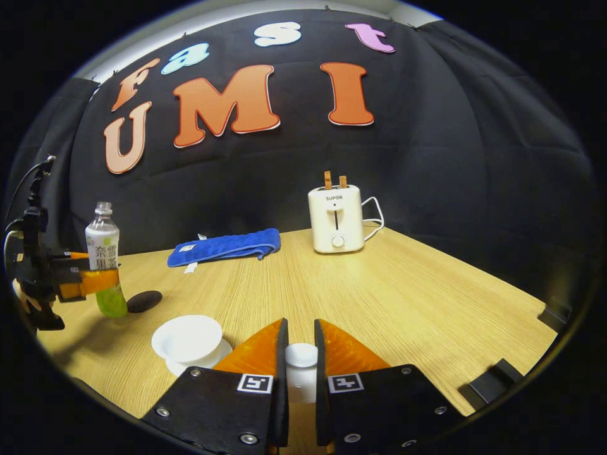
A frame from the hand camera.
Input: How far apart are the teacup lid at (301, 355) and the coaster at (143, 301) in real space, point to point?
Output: 386 millimeters.
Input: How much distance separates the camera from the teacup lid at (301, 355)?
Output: 93 millimeters.
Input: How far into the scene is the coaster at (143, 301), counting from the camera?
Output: 288 millimeters.
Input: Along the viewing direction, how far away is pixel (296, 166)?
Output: 658 millimeters.
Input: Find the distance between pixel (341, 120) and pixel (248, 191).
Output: 435 millimeters.
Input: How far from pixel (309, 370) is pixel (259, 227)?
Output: 658 millimeters.
